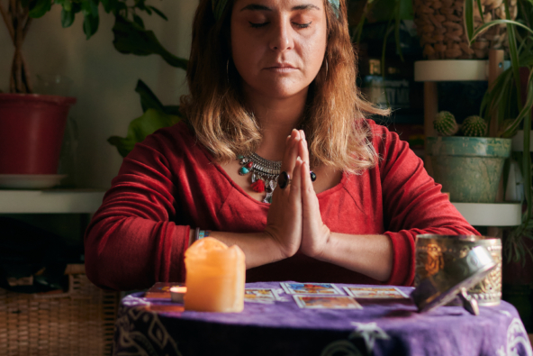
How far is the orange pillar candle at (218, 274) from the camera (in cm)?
151.0
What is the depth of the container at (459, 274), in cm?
157.0
